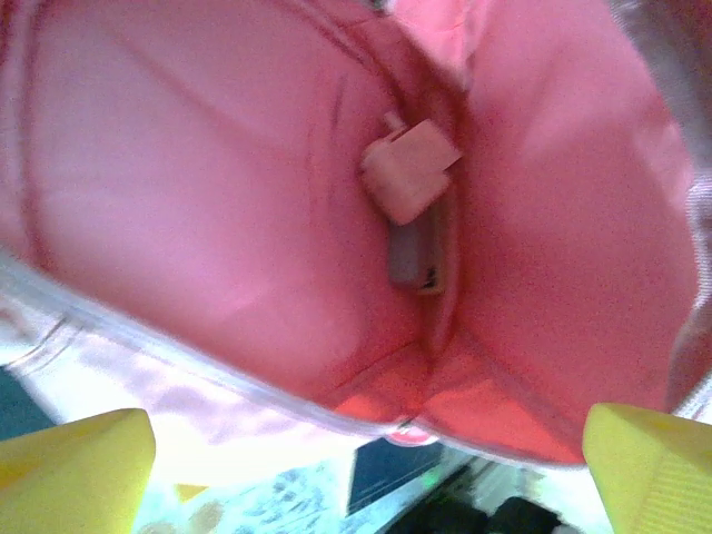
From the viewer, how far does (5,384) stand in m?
0.223

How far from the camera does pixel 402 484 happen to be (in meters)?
0.498

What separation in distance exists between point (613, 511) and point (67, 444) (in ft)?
0.337

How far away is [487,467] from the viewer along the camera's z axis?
68.1cm

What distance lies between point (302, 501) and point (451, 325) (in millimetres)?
212

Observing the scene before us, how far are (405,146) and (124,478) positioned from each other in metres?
0.322

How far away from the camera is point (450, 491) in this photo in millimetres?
579

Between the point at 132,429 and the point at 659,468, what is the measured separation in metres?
0.097

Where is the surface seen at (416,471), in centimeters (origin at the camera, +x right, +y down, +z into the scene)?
(6.8, 24.3, 51.6)

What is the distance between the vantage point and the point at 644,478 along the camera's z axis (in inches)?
2.95

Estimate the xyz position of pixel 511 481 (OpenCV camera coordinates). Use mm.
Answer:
(265, 373, 752)

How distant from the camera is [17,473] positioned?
67 millimetres

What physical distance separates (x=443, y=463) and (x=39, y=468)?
1.888ft

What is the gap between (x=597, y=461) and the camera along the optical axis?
8.9 centimetres

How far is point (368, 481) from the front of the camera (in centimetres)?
44.7

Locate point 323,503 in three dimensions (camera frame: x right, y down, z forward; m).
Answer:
(-0.035, 0.226, 0.413)

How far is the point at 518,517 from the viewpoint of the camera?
48.1 centimetres
